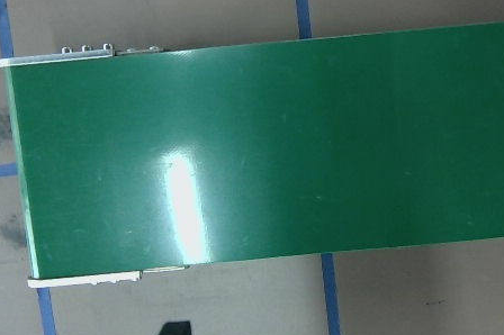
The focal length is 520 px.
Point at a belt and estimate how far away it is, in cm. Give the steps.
Position in the image: (336, 165)
Edge pixels: (332, 38), (349, 250)
Span in pixels = sqrt((349 - 332)**2 + (250 - 38)**2) = 213 px
True span ~ 15.0 cm
Distance from the camera = focal length * true span / span in pixels = 520 * 15.0 / 213 = 36.6 cm
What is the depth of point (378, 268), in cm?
44.2
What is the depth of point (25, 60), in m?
0.354
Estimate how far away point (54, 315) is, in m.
0.443
